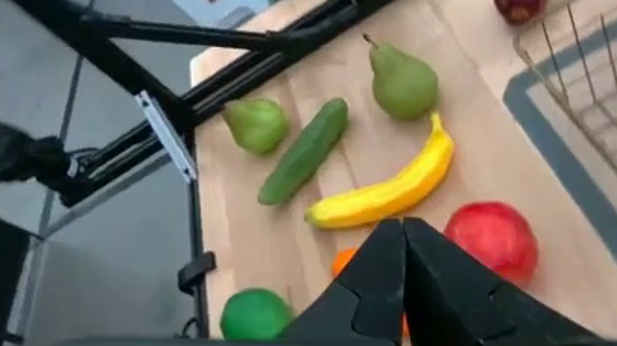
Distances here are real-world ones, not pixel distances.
| distance the point at column 99, row 128 to the point at column 99, row 175 | 2.059 meters |
| viewer distance to the point at column 283, row 279 | 0.573 meters |
| the point at column 99, row 175 depth (from camera) | 0.879 meters |
